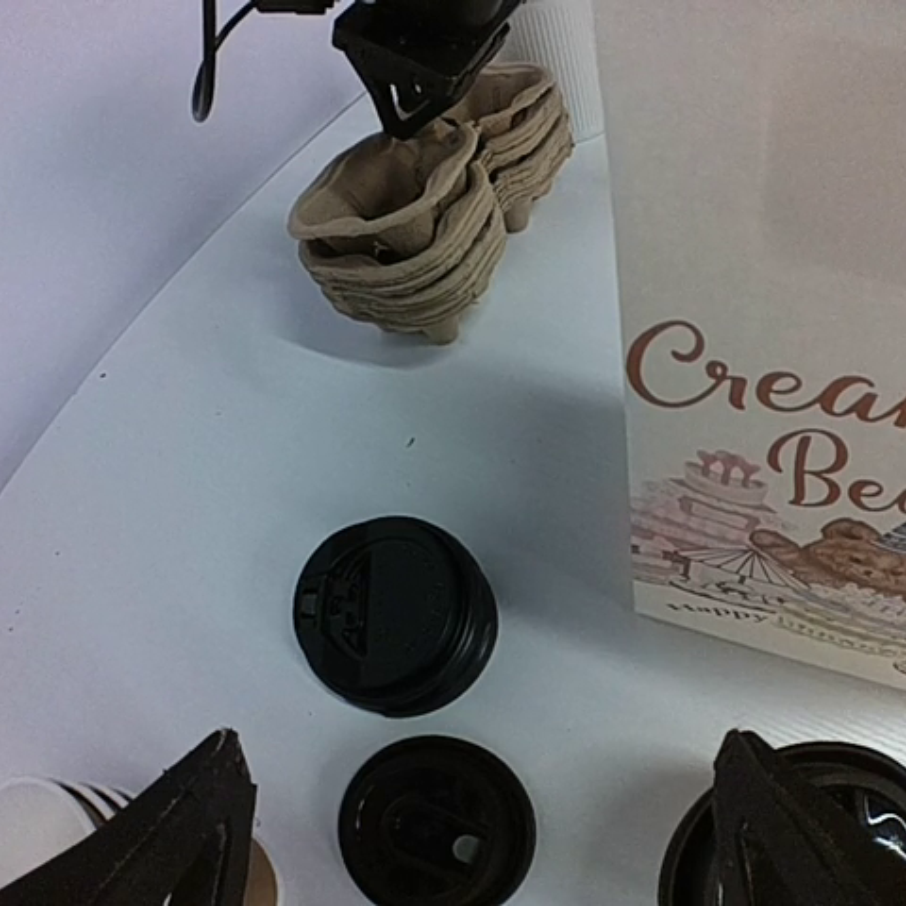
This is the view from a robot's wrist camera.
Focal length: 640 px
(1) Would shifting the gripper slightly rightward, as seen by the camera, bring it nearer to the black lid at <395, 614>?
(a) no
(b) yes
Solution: a
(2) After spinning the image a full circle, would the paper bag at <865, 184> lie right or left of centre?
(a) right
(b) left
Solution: a
